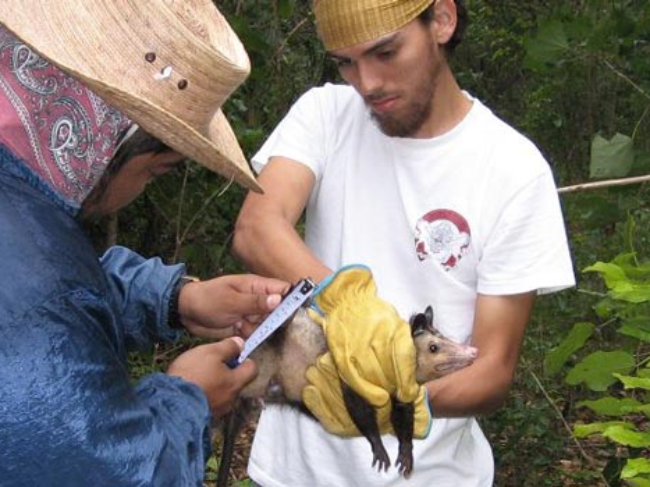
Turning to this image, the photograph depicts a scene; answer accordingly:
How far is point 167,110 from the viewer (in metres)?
2.14

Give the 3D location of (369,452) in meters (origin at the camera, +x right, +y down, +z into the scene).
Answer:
(0.11, 0.51, 3.16)

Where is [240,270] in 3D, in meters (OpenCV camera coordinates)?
(-0.47, 0.15, 7.21)

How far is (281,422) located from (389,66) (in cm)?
93

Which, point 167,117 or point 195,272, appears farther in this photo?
point 195,272

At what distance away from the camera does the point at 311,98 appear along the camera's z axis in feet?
11.2

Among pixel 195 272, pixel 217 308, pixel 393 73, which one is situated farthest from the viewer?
pixel 195 272

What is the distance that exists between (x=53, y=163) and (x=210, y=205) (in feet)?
15.3

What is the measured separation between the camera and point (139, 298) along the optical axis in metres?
2.69

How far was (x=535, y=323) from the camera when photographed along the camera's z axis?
7256mm

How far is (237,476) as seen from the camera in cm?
672

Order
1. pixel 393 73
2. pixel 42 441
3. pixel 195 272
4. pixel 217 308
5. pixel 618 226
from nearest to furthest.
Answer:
pixel 42 441, pixel 217 308, pixel 393 73, pixel 195 272, pixel 618 226

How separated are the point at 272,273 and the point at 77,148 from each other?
104 cm

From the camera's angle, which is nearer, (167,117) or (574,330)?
(167,117)

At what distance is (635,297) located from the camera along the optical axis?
10.2 feet

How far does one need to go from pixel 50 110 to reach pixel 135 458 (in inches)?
22.6

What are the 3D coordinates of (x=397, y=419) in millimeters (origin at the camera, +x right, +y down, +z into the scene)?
(147, 357, 2633)

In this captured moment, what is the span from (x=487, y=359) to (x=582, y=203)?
1.58 metres

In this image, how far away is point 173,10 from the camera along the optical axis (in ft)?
7.20

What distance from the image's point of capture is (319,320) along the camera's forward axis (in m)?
2.63

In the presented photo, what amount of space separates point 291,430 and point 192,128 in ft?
4.14

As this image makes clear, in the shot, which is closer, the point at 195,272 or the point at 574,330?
the point at 574,330

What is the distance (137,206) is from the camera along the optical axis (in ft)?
23.1
